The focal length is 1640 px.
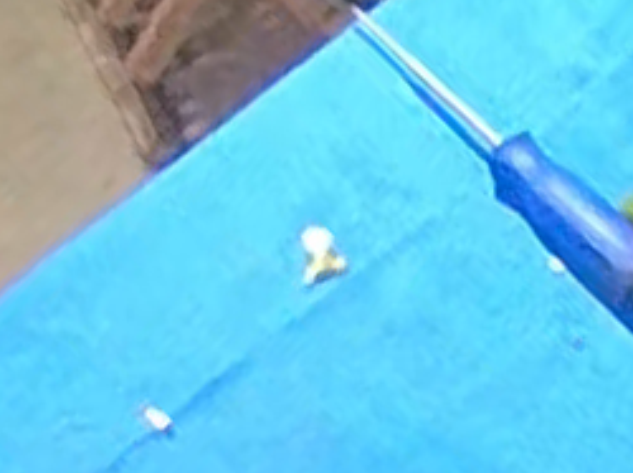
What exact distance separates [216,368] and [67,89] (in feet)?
3.778

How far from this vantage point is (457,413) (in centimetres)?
48.5

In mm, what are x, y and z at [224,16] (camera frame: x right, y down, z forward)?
(-92, -218, 1618)

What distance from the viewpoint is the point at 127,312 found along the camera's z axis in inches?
20.49

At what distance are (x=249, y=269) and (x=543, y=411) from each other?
4.16 inches

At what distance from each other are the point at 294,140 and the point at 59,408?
0.431 feet

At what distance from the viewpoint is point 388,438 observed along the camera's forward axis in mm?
480

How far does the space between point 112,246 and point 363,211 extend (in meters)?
0.083

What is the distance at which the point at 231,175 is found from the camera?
0.557 metres

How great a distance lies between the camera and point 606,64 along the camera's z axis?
0.594 m

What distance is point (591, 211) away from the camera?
521 mm

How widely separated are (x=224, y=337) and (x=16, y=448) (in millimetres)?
70

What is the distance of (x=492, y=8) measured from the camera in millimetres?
632

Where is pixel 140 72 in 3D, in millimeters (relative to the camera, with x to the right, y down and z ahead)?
(-172, -161, 1600)

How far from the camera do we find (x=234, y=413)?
0.490m

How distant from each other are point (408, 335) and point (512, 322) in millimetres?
32

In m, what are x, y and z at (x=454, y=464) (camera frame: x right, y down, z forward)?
(0.039, 0.064, 0.472)

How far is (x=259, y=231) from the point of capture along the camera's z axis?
1.755 feet
